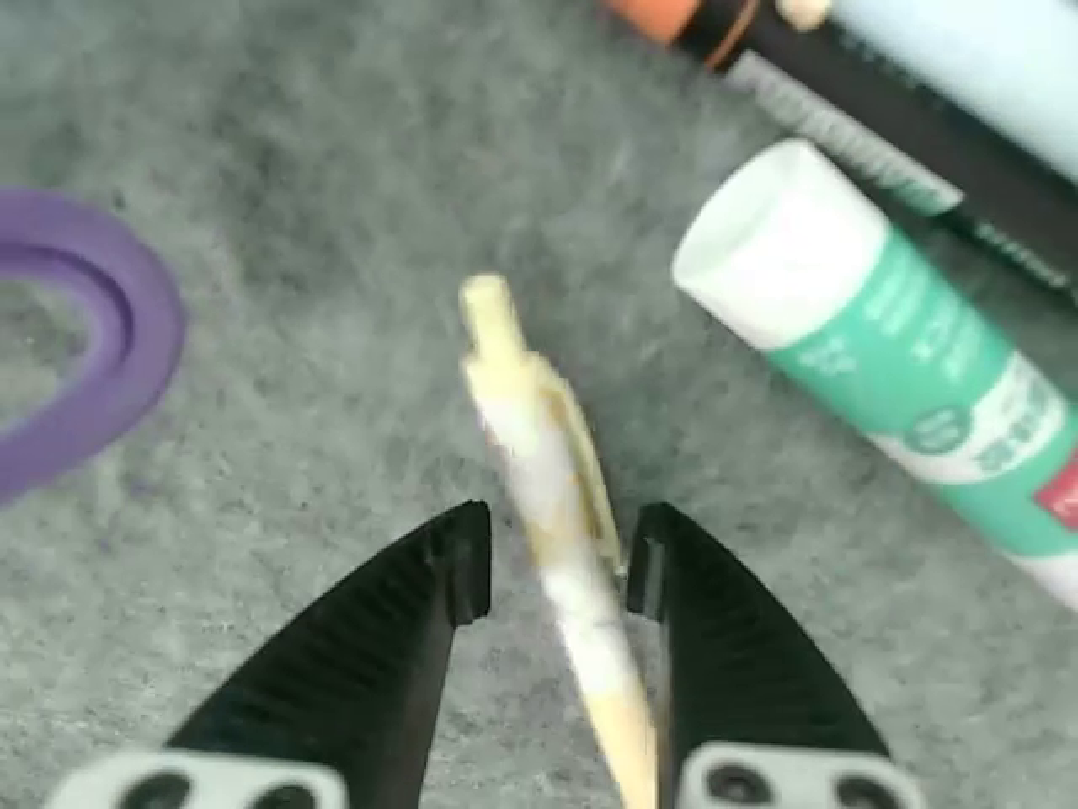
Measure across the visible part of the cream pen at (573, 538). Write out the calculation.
True size ≈ 1.4 cm
Edge pixels: (531, 554), (614, 524)
Apparent size = √((614 - 531)² + (554 - 524)²) = 88 px
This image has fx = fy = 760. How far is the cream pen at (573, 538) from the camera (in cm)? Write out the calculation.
Distance from the camera = focal length · true size / apparent size = 760 · 1.4 / 88 = 12.1 cm
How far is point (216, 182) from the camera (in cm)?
9.9
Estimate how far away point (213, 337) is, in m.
0.11
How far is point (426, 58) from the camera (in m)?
0.09
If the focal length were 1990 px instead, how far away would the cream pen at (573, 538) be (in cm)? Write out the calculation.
Distance from the camera = focal length · true size / apparent size = 1990 · 1.4 / 88 = 31.7 cm
